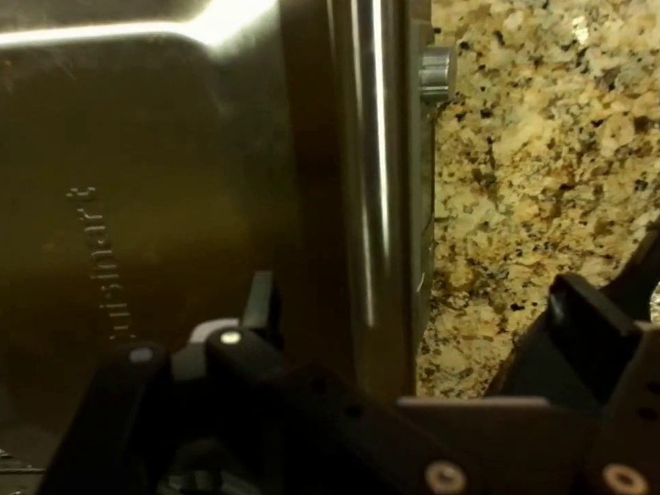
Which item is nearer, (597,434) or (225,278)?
(597,434)

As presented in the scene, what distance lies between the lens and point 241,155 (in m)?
0.188

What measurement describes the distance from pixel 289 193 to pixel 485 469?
0.134m

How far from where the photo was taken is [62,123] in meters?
0.184

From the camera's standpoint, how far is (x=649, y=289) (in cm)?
34.8

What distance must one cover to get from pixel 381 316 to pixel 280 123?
9.5 cm

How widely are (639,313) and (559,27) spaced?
202 mm

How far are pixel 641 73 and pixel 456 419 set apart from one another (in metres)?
0.299

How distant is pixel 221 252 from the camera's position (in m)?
0.205

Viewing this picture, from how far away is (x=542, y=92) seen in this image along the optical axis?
0.313 metres

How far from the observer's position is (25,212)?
201 mm

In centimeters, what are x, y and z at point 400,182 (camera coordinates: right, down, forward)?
(2.8, -2.6, 20.1)

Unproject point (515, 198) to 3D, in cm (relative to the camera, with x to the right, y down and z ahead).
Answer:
(12.5, -3.3, 34.3)

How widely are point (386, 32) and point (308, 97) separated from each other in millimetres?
34

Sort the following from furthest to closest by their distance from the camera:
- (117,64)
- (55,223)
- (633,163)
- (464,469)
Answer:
(633,163) > (55,223) > (117,64) > (464,469)

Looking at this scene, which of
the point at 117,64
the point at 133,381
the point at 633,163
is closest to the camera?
the point at 133,381

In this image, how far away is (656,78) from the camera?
0.304 metres

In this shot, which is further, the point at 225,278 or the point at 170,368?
the point at 225,278

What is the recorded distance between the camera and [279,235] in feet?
0.663

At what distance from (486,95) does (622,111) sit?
8.3cm

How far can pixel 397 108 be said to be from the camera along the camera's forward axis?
0.187 m

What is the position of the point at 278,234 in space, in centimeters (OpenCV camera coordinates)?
(-2.1, -0.5, 20.2)

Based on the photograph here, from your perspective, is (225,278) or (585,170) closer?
(225,278)
